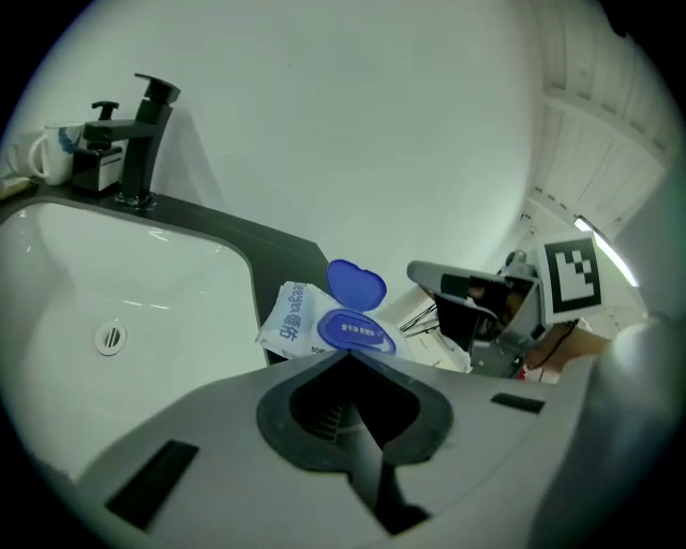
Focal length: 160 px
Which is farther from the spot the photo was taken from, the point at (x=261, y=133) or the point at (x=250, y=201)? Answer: Probably the point at (x=250, y=201).
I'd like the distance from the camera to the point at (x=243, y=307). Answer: 17.3 centimeters from the camera.
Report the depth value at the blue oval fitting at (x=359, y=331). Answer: Looks like 19.4 centimeters.
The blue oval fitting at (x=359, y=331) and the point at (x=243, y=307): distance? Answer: Straight line: 14.4 centimeters.
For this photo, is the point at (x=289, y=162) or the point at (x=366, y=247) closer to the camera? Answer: The point at (x=289, y=162) is nearer.
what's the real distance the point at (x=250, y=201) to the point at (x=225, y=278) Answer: That's roughly 17.1 centimeters.
